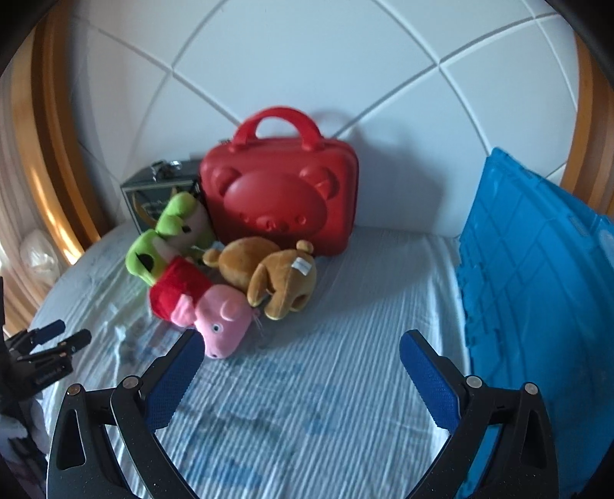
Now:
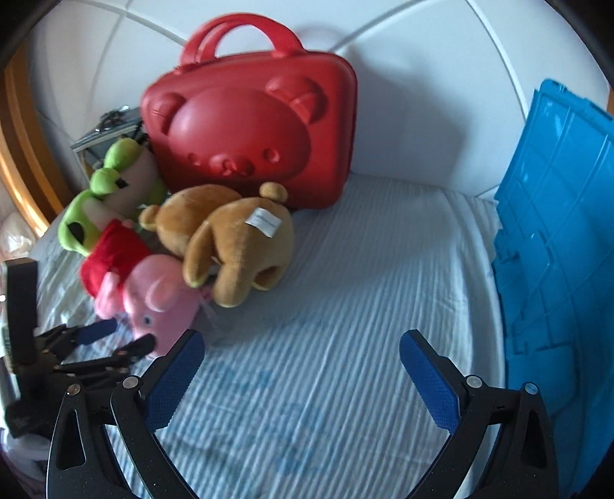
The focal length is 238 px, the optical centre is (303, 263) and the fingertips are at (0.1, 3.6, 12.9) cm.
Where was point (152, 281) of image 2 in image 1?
[222, 301]
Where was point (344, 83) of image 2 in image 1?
[350, 171]
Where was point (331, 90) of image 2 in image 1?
[342, 176]
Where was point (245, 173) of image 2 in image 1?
[281, 230]
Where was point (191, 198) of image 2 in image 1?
[247, 246]
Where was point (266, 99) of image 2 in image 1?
[299, 182]
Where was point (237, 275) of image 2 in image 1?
[284, 298]
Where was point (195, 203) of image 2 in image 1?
[250, 250]
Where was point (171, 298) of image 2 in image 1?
[237, 312]
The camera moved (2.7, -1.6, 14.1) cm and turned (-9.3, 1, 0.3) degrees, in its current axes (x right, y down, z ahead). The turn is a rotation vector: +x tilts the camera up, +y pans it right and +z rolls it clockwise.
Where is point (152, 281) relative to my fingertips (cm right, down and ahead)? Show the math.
In image 1: (222, 301)
Lens distortion: too large to triangulate
Estimated depth: about 19.8 cm
Right of the camera: about -14.7 cm
Down from the camera: about 1.8 cm
Offset = (right, down, depth) - fingertips = (-14.7, 1.8, 19.8) - (0.1, 3.6, 12.9) = (-14.8, -1.8, 6.9) cm
Between the fingers? no
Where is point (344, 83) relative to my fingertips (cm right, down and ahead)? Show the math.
In image 1: (350, 171)
Lens distortion: too large to triangulate
Estimated depth: about 19.6 cm
Right of the camera: about 4.3 cm
Down from the camera: about -19.0 cm
Offset = (right, down, depth) - fingertips = (4.3, -19.0, 19.6) - (0.1, 3.6, 12.9) = (4.2, -22.6, 6.7) cm
Between the fingers? no
